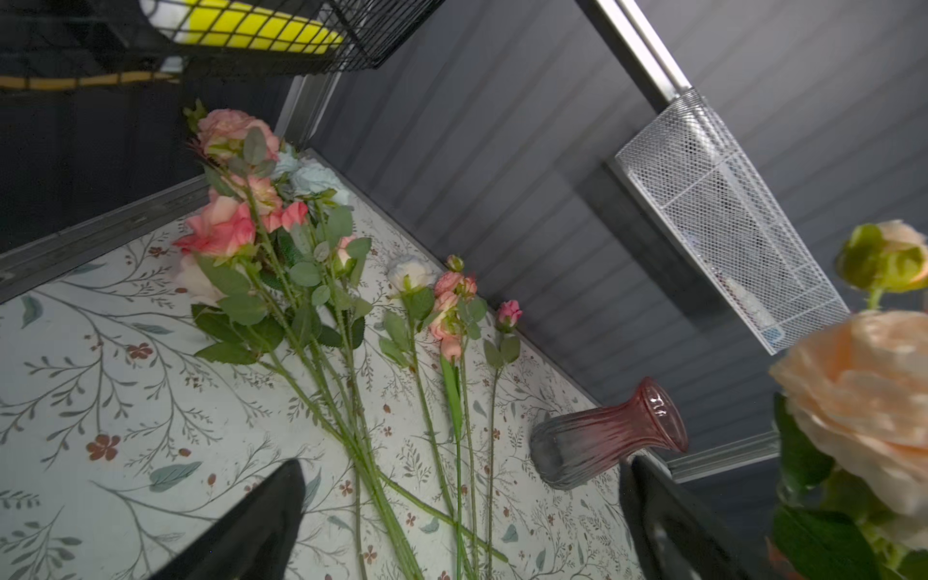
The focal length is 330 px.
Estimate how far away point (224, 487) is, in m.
0.278
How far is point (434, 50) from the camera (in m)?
0.500
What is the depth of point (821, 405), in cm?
12.3
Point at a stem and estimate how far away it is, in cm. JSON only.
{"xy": [498, 369], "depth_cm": 59.4}
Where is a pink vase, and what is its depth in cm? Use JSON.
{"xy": [578, 443], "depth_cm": 49.2}
